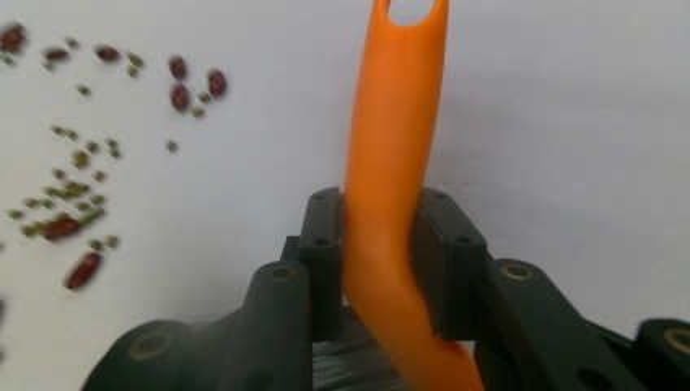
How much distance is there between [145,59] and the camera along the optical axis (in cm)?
19.8

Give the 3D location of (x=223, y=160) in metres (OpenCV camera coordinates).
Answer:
(-0.054, -0.015, 0.159)

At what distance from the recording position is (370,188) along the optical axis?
0.087 metres

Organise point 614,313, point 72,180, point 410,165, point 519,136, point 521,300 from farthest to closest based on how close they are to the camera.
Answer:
point 72,180
point 519,136
point 614,313
point 410,165
point 521,300

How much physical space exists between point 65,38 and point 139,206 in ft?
0.475

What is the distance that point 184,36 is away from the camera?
0.659 ft

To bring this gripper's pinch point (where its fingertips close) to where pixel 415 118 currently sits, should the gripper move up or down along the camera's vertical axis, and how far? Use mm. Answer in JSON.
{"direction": "up", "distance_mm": 25}

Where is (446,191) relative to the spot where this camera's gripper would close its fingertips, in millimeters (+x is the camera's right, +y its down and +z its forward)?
(31, -8, 25)

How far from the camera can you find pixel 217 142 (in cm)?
16.4

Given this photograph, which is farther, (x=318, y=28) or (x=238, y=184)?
(x=318, y=28)

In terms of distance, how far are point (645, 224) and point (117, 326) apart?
0.195 metres

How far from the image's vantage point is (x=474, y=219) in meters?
0.131

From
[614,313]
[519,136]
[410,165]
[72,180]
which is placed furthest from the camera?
[72,180]

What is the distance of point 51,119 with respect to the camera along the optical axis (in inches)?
7.41

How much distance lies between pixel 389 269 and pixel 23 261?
0.539 ft

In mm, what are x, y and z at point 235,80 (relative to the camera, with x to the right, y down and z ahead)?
(-56, -58, 180)

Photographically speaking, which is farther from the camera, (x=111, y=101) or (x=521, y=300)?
(x=111, y=101)

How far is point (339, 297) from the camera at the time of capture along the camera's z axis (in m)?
0.076

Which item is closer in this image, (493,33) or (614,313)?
(614,313)

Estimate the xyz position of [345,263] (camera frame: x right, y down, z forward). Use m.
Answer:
(0.000, 0.017, 0.089)

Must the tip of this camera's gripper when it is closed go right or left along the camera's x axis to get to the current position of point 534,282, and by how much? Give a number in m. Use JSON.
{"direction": "right", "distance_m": 0.026}

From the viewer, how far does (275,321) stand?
0.056 m

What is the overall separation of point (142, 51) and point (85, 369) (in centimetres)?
16.4

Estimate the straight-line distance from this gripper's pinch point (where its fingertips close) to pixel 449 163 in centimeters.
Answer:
4.9

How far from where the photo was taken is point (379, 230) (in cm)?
8.7

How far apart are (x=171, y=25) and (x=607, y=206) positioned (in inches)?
9.31

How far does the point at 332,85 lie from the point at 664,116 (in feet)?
0.446
